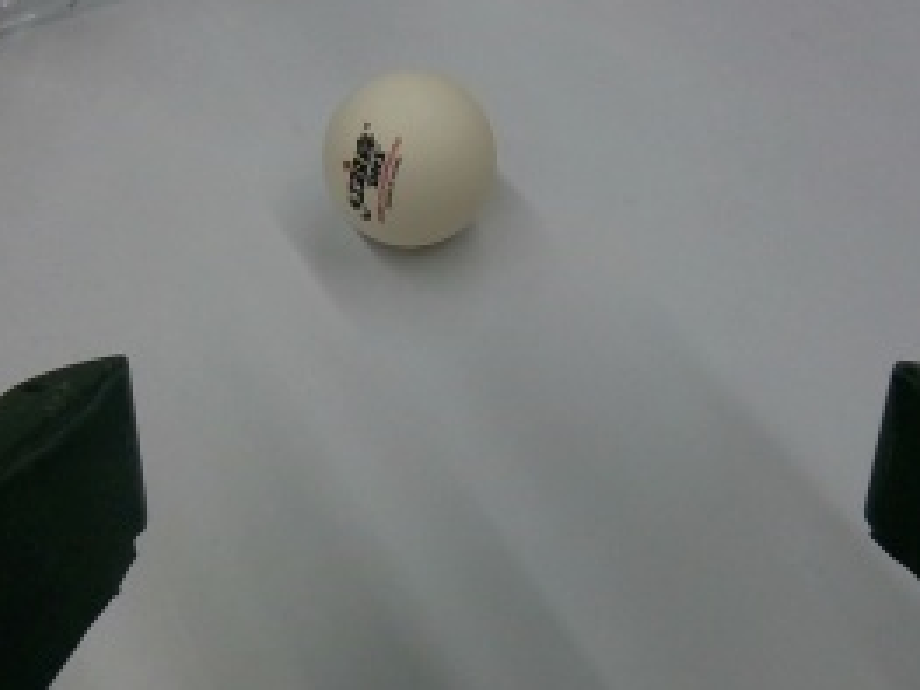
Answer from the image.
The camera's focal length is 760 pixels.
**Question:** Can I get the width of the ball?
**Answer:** Around 1.5 inches

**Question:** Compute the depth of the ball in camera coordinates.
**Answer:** Around 6.3 inches

